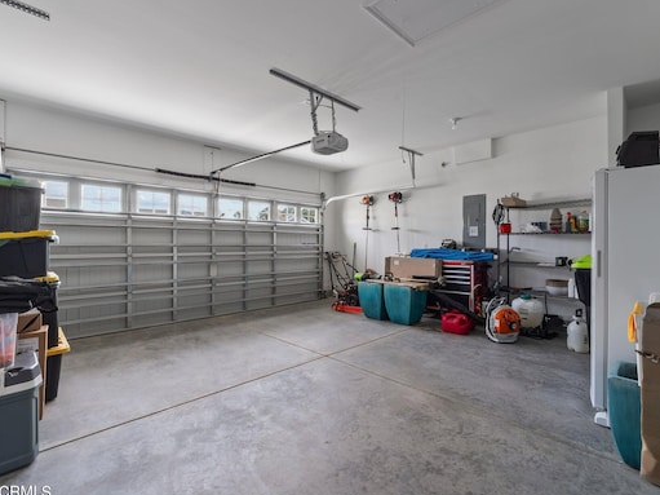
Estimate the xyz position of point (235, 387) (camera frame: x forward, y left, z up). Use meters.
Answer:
(3.11, 0.87, -1.30)

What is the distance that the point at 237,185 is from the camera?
21.3ft

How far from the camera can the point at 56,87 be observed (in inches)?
153

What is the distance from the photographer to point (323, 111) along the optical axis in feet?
14.3

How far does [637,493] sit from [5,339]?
366 centimetres

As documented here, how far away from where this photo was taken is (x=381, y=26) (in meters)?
2.55

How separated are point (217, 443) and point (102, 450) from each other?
720 millimetres

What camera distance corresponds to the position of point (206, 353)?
13.3 feet

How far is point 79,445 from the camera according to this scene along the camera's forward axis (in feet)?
7.47

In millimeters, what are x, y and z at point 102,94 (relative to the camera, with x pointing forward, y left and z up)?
(4064, 2752, 1869)

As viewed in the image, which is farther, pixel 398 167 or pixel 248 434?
pixel 398 167

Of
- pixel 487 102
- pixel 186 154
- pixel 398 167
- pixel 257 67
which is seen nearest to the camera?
pixel 257 67

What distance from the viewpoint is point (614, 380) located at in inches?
74.0

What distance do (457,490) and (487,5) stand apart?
311cm

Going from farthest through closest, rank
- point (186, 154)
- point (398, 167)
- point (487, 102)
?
point (398, 167) > point (186, 154) > point (487, 102)

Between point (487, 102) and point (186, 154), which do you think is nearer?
point (487, 102)

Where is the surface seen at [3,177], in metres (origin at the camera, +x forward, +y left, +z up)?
(2.15, 2.05, 0.45)

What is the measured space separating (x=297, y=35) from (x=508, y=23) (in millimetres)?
1720

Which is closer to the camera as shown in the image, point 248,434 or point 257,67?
point 248,434

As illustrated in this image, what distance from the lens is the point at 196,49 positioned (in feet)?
9.92

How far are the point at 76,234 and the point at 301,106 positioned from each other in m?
3.73

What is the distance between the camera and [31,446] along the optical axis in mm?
2089

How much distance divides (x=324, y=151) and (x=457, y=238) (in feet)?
11.6
